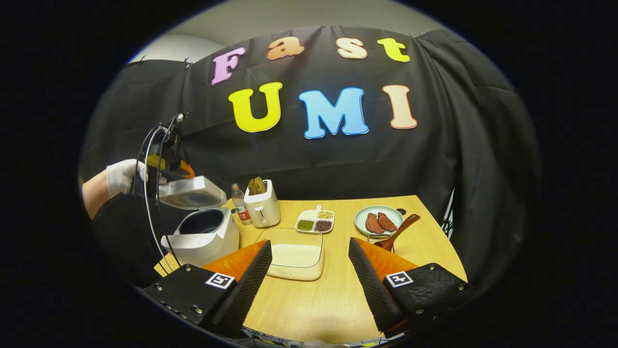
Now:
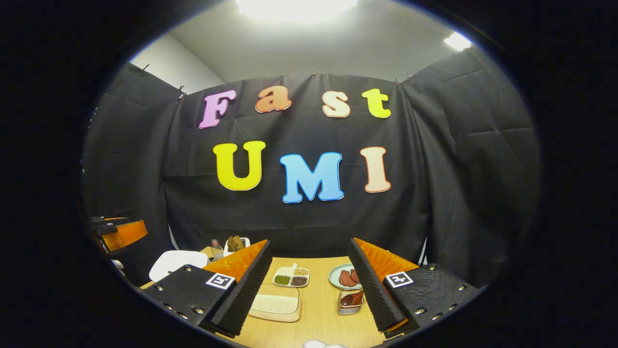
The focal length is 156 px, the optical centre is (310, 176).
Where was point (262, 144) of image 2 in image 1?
[279, 84]
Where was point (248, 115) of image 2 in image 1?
[260, 64]
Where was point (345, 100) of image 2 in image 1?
[361, 45]
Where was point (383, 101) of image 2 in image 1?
[400, 48]
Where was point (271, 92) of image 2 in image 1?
[281, 42]
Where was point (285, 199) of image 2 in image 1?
[306, 135]
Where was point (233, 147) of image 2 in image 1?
[249, 91]
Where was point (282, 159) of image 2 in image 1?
[301, 96]
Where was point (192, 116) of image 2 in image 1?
[203, 77]
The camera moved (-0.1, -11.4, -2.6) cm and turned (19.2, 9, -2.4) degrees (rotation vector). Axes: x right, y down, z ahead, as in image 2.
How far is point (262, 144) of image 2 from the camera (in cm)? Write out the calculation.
In image 1: (279, 84)
Lens distortion: too large to triangulate
Depth by eye ≈ 87.2 cm
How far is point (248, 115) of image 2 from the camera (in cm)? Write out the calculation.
In image 1: (260, 64)
Lens distortion: too large to triangulate
Depth by eye ≈ 89.5 cm
